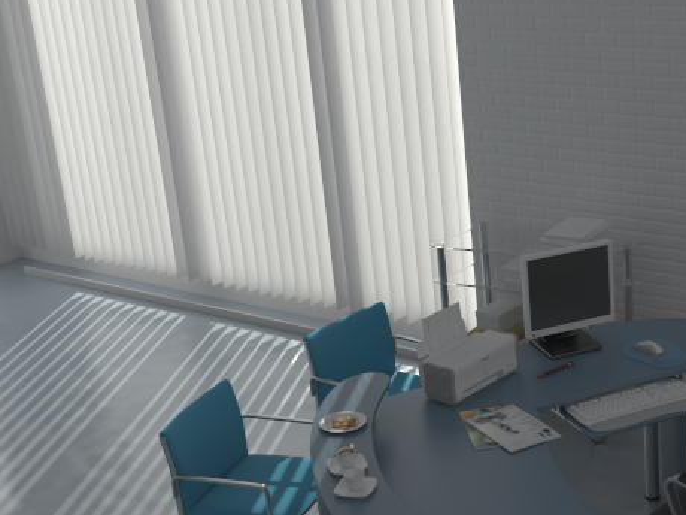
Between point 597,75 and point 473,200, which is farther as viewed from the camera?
point 473,200

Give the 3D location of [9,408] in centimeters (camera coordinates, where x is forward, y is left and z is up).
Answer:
(705, 176, -80)

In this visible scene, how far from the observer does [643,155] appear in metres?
5.83

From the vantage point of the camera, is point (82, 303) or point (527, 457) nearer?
point (527, 457)

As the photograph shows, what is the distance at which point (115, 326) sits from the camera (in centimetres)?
805

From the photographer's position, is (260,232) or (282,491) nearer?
(282,491)

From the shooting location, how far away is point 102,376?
7318mm

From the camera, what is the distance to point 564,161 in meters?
6.11

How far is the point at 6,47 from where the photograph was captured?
28.7 ft

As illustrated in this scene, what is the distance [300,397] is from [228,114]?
70.1 inches

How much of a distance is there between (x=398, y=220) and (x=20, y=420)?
2217 mm

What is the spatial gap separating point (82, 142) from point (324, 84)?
2153 millimetres

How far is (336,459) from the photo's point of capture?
4090 millimetres

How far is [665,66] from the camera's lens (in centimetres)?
563

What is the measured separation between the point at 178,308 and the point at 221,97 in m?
1.45

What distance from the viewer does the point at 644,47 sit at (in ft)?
18.6

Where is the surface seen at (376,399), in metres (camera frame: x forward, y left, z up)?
(4.50, -0.11, -0.48)

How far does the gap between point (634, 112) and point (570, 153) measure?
0.40 m

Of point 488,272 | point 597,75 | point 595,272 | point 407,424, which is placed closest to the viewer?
point 407,424

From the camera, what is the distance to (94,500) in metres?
5.96

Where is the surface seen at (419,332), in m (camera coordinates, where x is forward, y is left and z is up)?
(7.32, -0.43, -0.41)

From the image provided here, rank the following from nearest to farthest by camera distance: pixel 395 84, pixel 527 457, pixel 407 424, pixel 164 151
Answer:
pixel 527 457 < pixel 407 424 < pixel 395 84 < pixel 164 151

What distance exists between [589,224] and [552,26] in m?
0.91
